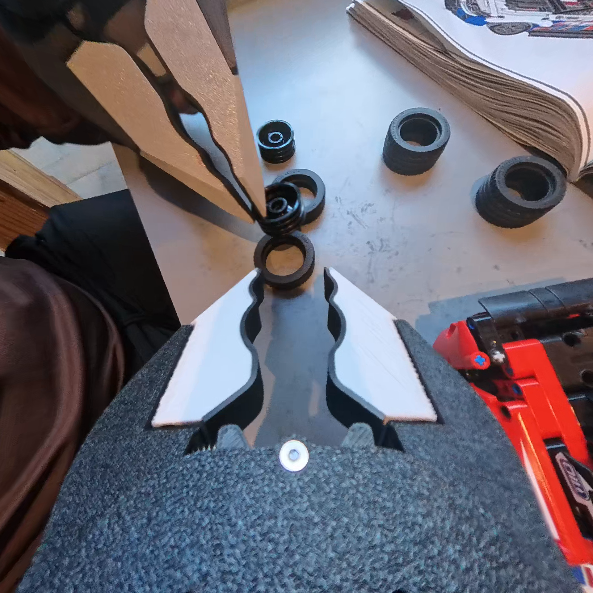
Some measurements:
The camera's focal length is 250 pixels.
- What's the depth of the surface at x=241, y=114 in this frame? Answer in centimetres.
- 12.2 cm
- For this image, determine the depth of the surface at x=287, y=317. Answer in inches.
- 6.8 in
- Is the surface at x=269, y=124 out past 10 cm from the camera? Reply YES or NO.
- YES
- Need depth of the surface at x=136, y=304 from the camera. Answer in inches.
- 13.4 in
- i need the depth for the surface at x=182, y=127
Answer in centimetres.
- 12.6 cm
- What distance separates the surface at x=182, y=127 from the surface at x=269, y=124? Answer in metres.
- 0.102 m
